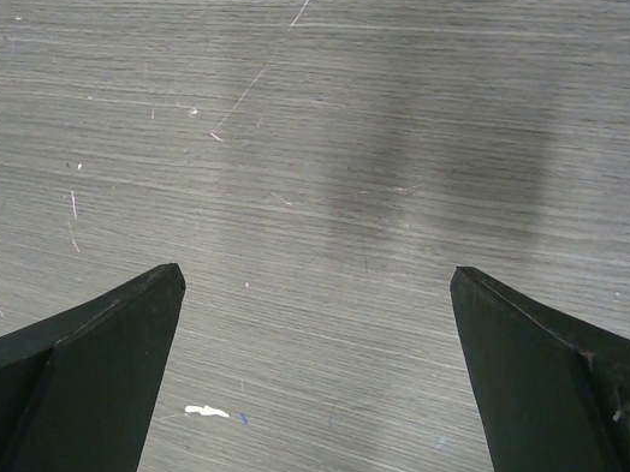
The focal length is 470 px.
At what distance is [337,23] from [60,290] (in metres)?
0.24

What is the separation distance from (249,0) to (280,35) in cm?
2.3

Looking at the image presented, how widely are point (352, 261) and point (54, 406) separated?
16.8cm

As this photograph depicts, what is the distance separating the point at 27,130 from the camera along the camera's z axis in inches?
11.32

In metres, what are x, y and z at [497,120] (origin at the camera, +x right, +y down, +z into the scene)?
(0.078, -0.050, 0.200)

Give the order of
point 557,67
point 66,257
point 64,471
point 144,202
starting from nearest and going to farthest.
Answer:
point 64,471, point 557,67, point 144,202, point 66,257

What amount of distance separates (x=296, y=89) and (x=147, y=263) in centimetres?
13.7

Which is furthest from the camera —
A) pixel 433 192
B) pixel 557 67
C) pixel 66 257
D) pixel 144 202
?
pixel 66 257

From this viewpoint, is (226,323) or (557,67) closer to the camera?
(557,67)

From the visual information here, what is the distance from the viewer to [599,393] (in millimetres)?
72

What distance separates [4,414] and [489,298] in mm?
101

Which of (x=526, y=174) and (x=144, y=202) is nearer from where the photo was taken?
(x=526, y=174)

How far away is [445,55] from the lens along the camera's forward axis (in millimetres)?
200

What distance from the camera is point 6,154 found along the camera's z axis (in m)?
0.30

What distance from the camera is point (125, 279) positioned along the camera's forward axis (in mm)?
290

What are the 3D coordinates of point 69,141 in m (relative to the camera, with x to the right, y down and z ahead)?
(-0.146, -0.056, 0.279)

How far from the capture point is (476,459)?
241 millimetres

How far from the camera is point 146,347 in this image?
12.4 cm

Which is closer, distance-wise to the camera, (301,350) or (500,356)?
(500,356)

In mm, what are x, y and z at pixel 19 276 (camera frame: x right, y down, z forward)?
(-199, 28, 320)

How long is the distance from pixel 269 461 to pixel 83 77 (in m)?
0.25

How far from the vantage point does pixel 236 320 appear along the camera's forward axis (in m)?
0.27

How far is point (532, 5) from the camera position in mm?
185
